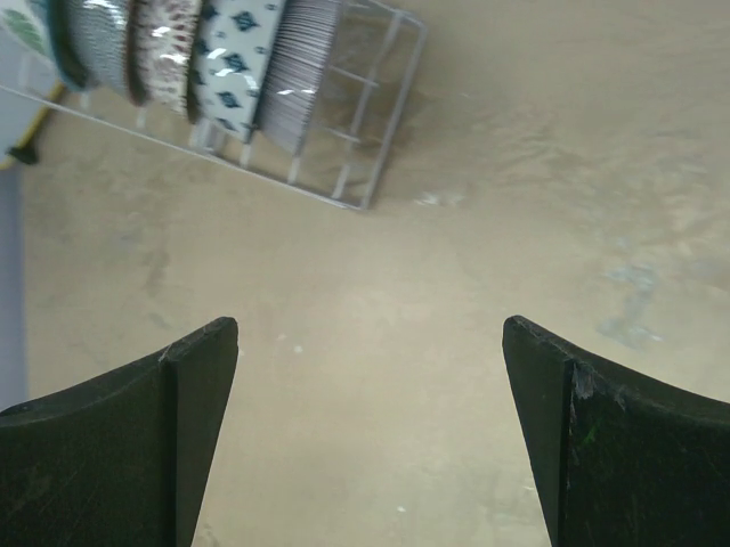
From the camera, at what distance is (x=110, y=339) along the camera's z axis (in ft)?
1.796

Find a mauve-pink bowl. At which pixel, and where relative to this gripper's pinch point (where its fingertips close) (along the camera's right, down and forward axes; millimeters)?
[160,51], offset (-121, -147, 105)

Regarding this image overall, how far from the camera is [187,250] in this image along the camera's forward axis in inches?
19.12

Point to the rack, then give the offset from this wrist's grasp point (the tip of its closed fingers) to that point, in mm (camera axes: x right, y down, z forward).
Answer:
(382, 71), offset (10, -193, 230)

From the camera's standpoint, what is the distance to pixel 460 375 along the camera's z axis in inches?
13.82

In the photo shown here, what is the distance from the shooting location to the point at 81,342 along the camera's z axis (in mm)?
574

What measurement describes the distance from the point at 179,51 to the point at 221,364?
0.677 ft

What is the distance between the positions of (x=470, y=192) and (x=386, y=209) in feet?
0.237

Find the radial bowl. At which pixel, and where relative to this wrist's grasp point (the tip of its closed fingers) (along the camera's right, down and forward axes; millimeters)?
(299, 57), offset (-42, -146, 110)

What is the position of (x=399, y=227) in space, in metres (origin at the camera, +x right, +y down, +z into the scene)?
(0.023, -0.044, 0.373)

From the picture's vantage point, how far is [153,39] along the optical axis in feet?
0.827

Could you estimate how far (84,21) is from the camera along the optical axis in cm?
25.1

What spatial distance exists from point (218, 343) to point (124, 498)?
5.4 centimetres

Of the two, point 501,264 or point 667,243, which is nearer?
point 667,243

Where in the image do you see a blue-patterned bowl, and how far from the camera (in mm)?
(237,51), 253 mm

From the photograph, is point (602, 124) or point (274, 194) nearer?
point (602, 124)

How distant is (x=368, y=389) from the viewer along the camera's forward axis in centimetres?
38.7

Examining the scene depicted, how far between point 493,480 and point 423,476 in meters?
0.057

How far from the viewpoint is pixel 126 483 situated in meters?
0.083

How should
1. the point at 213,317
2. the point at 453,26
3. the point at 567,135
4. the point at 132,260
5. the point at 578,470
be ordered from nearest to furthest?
the point at 578,470 → the point at 567,135 → the point at 453,26 → the point at 213,317 → the point at 132,260

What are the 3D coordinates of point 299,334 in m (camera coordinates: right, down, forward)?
(-0.068, 0.051, 0.420)
